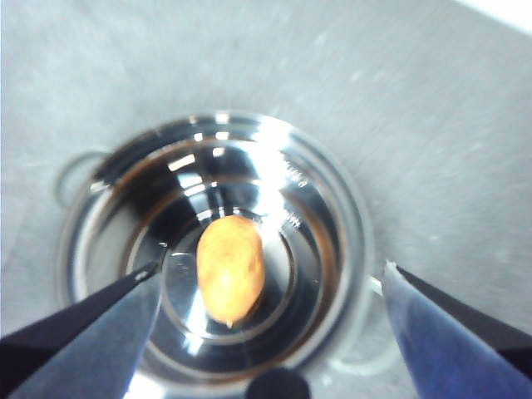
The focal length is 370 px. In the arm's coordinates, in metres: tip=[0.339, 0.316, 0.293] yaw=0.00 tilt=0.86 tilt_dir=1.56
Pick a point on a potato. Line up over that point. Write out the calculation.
Potato: at (229, 269)
Going straight down, the gripper lands at: (263, 350)
Gap right in the image ≈ -0.029 m
Gap up in the image ≈ 0.050 m
Image right, in the arm's axes = (cos(yaw), sin(yaw)) = (cos(0.00), sin(0.00)) = (1.000, 0.000)
Image up, in the arm's axes = (-sin(yaw), cos(yaw)) = (0.000, 1.000)
Move = gap right × image right + gap up × image up = -0.029 × (1.000, 0.000) + 0.050 × (0.000, 1.000) = (-0.029, 0.050) m
New position = tip + move = (0.339, 0.316) + (-0.029, 0.050) = (0.310, 0.366) m
Distance to move = √((-0.029)² + 0.050²) = 0.058 m
Already lined up (within 0.02 m)? 0.058 ≥ 0.02, so no
